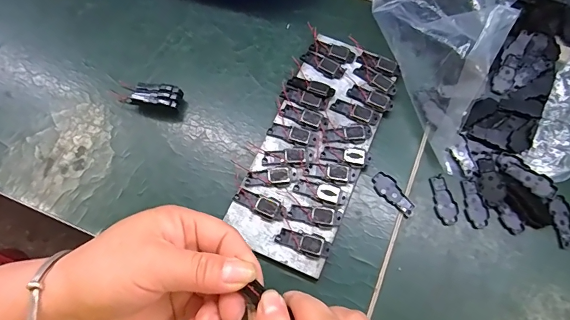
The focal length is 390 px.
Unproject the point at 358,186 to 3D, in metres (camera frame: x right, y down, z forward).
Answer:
(0.057, 0.021, 0.301)

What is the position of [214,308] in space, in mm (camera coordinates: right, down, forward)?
(-39, 83, 217)

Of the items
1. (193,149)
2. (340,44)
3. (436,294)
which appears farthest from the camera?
(340,44)

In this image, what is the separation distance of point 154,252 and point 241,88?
0.17 meters

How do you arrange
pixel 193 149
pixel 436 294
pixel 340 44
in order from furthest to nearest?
pixel 340 44 → pixel 193 149 → pixel 436 294

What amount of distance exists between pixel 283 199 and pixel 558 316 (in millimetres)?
208

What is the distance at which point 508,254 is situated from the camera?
0.28m

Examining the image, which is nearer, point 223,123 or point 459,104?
point 459,104

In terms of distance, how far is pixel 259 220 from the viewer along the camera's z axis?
28.5 cm

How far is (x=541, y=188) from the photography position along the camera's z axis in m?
0.29

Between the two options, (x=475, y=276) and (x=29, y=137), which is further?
(x=29, y=137)

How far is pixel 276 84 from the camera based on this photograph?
0.34 m

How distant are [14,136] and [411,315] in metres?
0.33

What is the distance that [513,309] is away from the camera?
27.2cm

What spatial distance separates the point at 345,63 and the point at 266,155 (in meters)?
0.11

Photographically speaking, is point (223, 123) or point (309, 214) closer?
point (309, 214)

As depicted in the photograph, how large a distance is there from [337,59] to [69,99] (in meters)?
0.23

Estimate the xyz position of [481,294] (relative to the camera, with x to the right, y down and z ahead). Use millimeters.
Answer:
(140, 96, 275)

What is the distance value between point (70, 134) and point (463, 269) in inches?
12.66

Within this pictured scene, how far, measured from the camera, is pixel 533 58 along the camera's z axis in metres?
0.34

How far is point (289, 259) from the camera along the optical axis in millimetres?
274

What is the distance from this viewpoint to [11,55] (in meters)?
0.34

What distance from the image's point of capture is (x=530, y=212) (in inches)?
11.37
